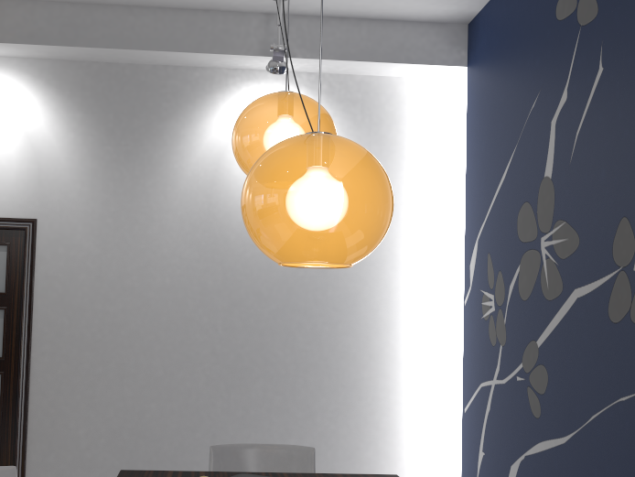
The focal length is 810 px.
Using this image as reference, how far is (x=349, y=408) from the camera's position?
5745mm

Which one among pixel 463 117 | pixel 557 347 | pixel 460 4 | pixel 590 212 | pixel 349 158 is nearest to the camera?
pixel 349 158

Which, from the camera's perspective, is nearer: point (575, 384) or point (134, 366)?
point (575, 384)

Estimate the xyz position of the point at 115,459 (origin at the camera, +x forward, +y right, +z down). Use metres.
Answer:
(5.48, -1.40, 1.53)

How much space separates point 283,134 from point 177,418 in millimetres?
3493

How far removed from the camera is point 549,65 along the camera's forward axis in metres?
4.42

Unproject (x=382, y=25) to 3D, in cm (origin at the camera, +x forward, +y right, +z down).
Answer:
(574, 44, -147)

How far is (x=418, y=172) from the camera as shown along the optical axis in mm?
5988

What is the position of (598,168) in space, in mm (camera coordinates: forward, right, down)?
(3819, 1277, -314)

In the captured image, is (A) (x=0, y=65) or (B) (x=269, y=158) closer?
(B) (x=269, y=158)

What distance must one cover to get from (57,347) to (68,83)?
1.86m

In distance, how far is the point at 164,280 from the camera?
5.65 m

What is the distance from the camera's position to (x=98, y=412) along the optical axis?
5.50 metres

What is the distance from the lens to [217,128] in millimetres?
5809

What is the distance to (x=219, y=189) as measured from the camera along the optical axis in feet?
18.9

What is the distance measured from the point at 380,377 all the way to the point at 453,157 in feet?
5.52

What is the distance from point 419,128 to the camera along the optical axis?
19.8 ft

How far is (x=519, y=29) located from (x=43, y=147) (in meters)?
3.23

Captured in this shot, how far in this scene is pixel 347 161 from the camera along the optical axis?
5.85ft

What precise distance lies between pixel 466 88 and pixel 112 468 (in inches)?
147

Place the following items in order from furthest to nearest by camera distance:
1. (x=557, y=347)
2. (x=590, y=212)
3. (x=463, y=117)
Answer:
1. (x=463, y=117)
2. (x=557, y=347)
3. (x=590, y=212)

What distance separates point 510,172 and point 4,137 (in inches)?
134

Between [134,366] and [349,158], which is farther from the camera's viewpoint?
[134,366]
